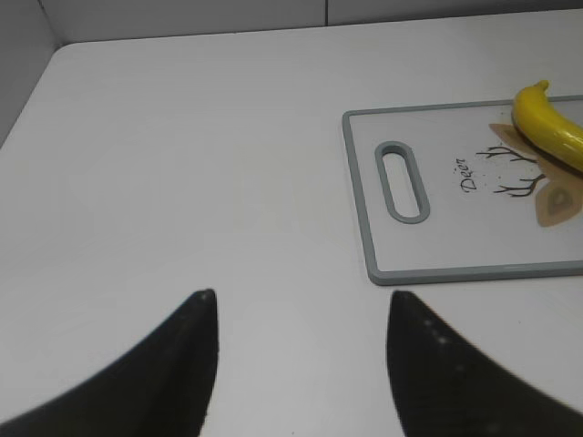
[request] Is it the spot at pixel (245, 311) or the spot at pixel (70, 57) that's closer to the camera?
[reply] The spot at pixel (245, 311)
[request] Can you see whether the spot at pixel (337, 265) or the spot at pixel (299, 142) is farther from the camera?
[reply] The spot at pixel (299, 142)
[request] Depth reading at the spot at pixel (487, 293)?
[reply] 37.2 cm
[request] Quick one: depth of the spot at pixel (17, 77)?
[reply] 55.7 cm
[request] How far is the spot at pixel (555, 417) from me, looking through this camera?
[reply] 6.5 cm
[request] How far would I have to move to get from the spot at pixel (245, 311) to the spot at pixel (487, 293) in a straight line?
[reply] 20.1 cm
